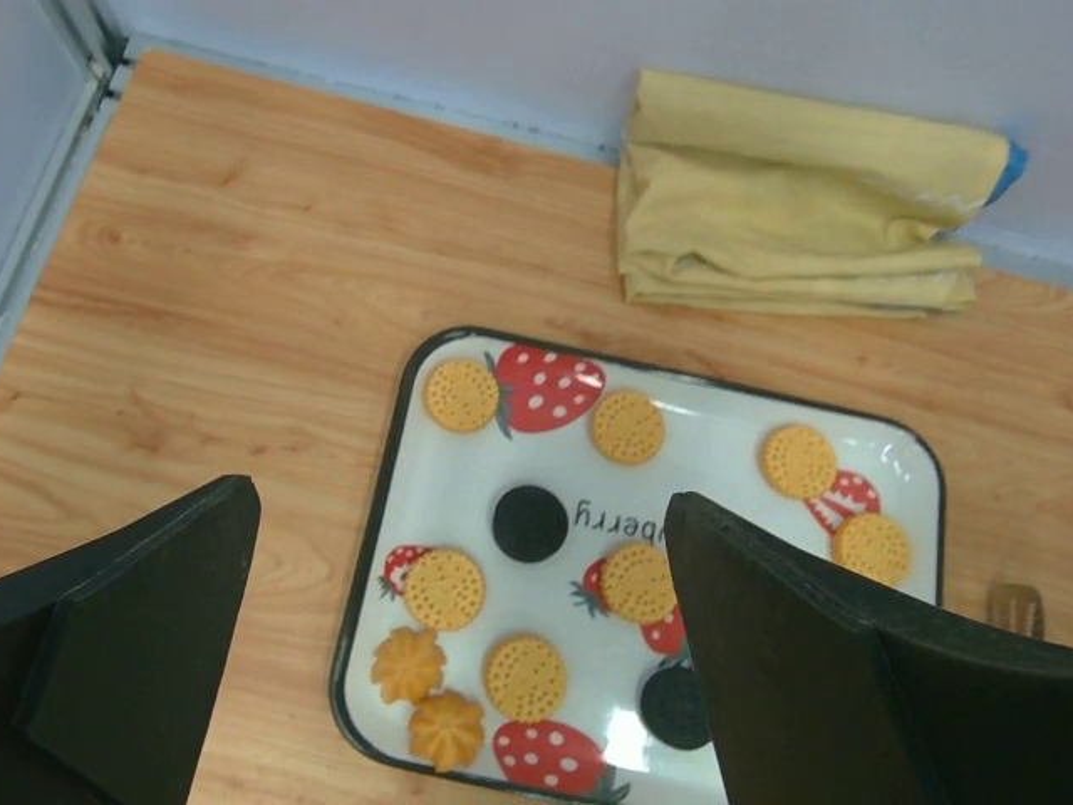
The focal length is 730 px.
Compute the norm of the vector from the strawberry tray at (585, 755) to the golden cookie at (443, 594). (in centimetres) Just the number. 12.3
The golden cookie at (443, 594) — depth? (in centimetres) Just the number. 43.0
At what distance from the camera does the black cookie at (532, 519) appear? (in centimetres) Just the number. 44.5
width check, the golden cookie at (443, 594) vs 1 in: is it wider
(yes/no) Yes
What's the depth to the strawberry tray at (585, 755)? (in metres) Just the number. 0.417
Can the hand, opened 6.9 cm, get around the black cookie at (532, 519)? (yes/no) Yes
